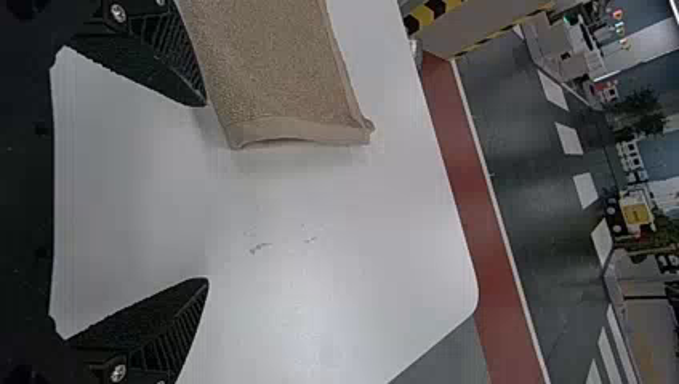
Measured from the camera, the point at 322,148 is 0.33 m away.
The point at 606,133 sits 10.75 m from the camera.
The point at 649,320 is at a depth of 6.47 m.
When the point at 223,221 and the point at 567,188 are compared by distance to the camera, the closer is the point at 223,221.
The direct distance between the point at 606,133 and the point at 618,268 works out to 6.47 m.
